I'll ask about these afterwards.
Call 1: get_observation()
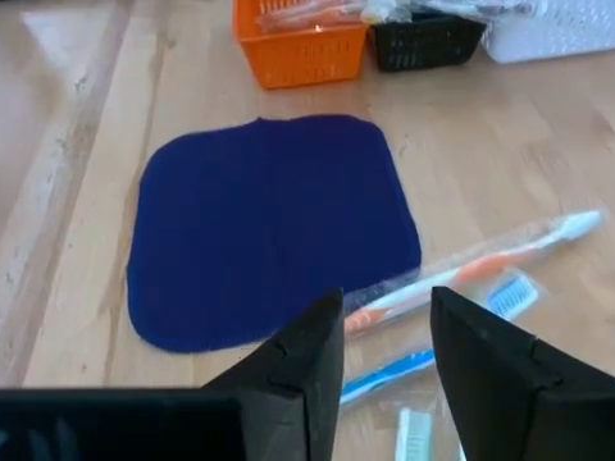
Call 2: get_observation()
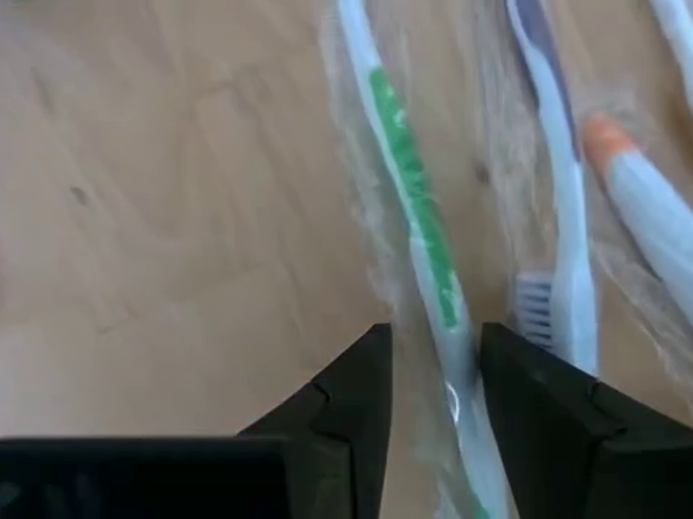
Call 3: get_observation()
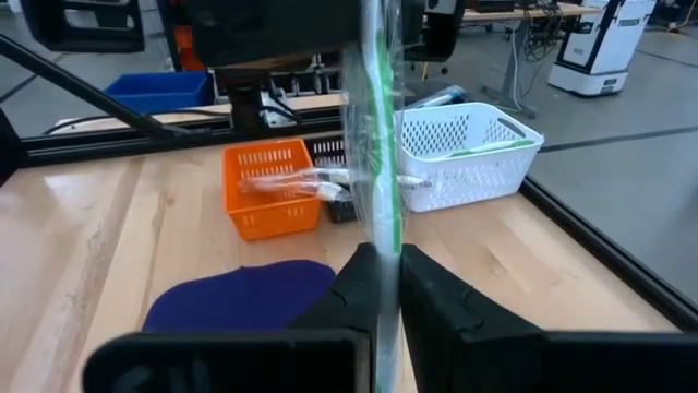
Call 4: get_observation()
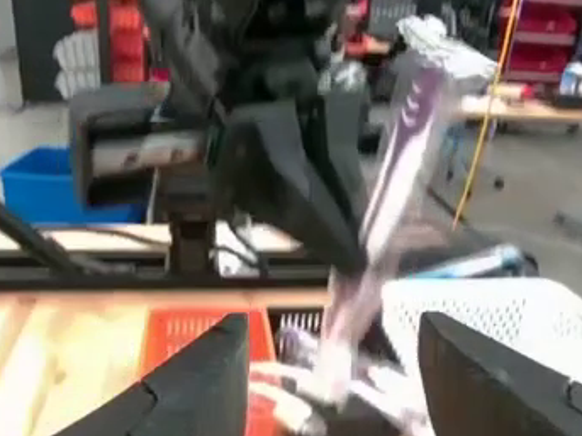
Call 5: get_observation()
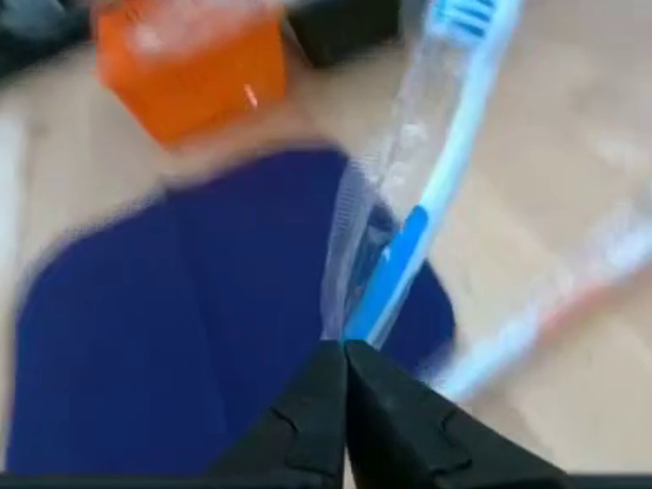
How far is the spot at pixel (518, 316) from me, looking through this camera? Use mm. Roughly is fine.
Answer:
196 mm
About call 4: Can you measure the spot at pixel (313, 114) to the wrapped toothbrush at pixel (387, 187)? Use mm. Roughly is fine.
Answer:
61 mm
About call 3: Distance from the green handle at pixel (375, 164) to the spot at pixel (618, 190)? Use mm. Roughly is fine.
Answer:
2449 mm
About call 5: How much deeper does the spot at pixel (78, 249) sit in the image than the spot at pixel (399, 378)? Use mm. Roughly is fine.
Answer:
207 mm
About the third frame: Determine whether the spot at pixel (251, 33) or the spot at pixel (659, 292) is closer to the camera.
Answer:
The spot at pixel (251, 33)
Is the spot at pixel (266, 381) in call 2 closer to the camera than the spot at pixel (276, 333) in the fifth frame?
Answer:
Yes
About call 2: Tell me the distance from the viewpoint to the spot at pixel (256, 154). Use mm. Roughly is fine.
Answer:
117 mm
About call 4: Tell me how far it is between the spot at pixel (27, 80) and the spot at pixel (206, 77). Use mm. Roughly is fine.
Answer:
4443 mm
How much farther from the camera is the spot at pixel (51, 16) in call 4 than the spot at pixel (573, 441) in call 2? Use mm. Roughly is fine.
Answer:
3879 mm
